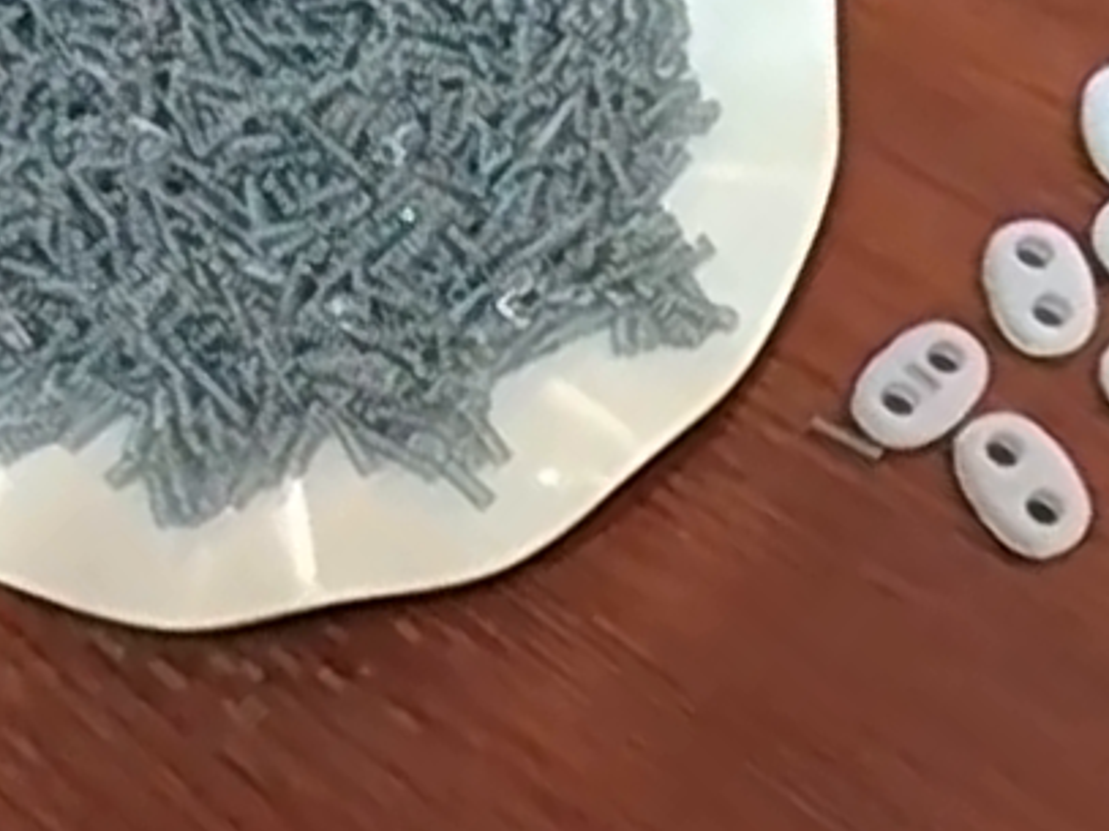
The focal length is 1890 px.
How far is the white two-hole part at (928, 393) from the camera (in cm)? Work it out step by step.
Endpoints: (971, 333), (867, 437)
Real size ≈ 2.3 cm
Size in the image = √((971 − 867)² + (437 − 333)²) = 147 px
Depth = focal length × real size / size in the image = 1890 × 2.3 / 147 = 29.6 cm
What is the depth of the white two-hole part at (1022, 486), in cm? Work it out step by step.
Endpoints: (975, 417), (1068, 552)
Real size ≈ 2.5 cm
Size in the image = √((1068 − 975)² + (552 − 417)²) = 164 px
Depth = focal length × real size / size in the image = 1890 × 2.5 / 164 = 28.8 cm
